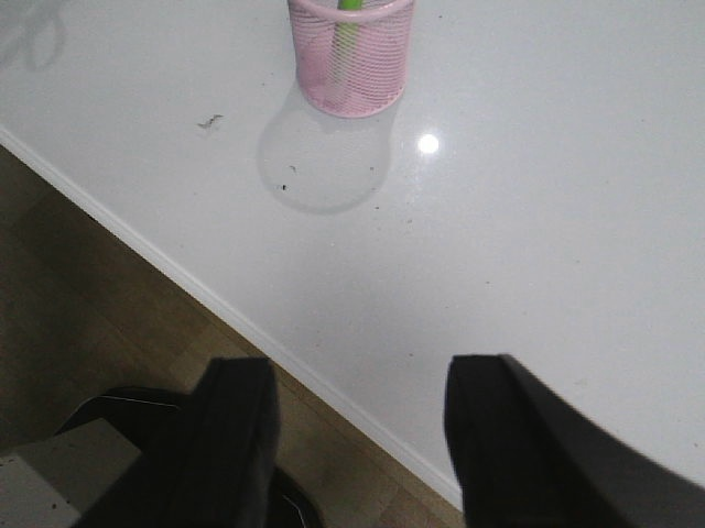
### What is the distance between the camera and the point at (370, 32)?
about 31.0 cm

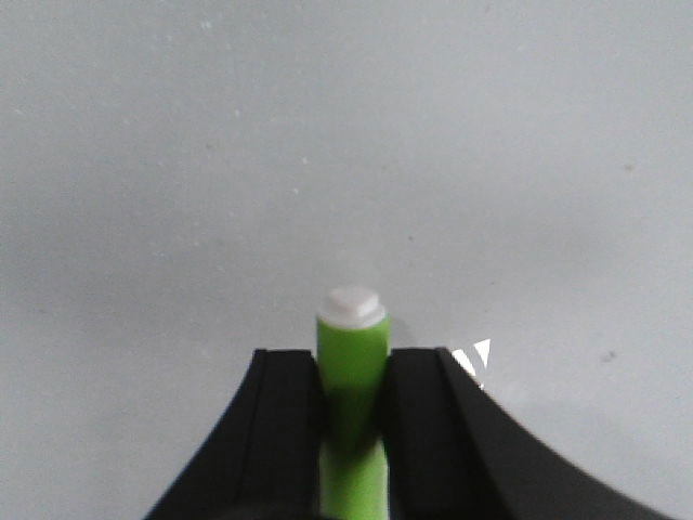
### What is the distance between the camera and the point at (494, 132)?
about 14.0 cm

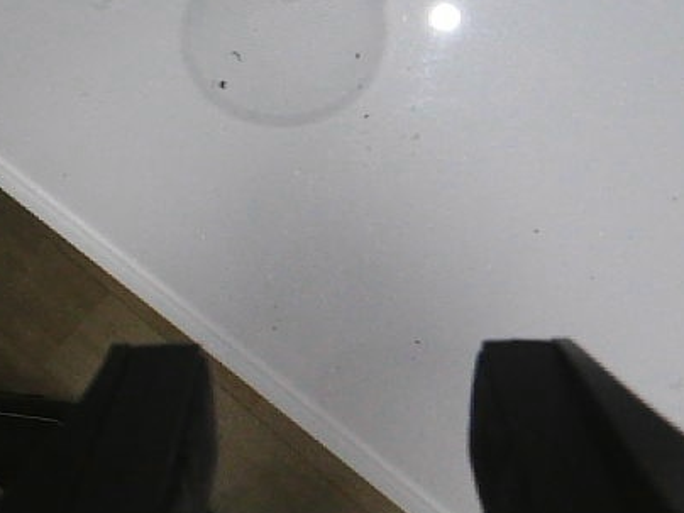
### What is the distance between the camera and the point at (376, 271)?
about 34.1 cm

